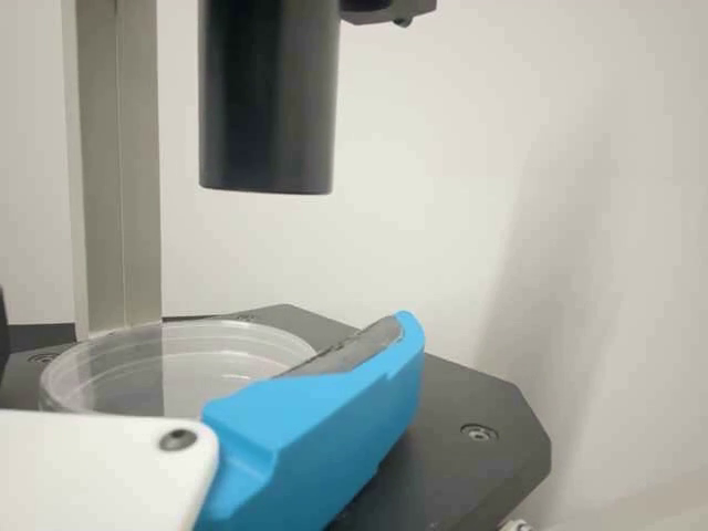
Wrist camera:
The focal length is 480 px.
Range to the dark objective located at (268,93)? Report lengths in cm. Reply in plain English. From the lens, the dark objective located at (268,93) is about 13.3cm away.
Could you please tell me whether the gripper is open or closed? Unclear; only one finger is visible.
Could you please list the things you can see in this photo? I can see a blue gripper finger with a grey pad, a white gripper part, a clear round dish, a dark platform with screws, a metal post and a black cylinder.
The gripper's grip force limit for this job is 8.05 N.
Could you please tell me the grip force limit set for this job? The grip force limit for this job is 8.05 N.
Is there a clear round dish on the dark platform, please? Yes, there is a clear round dish on the dark platform.
